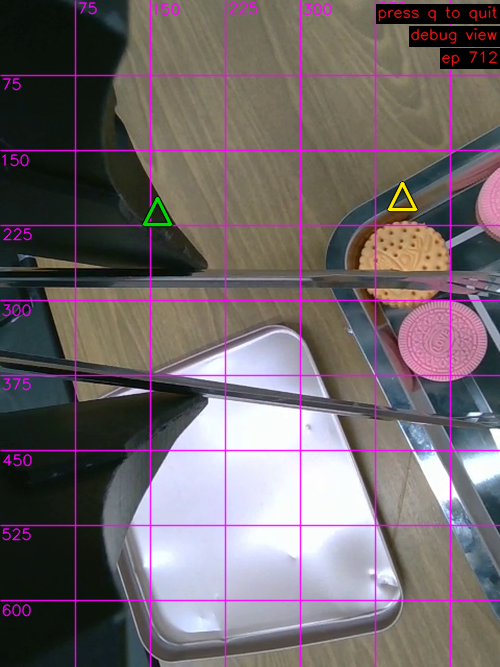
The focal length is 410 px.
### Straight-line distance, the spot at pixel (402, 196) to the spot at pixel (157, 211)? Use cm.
It's about 17.5 centimeters.

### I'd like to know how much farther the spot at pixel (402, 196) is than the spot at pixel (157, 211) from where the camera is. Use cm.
By about 12.8 centimeters.

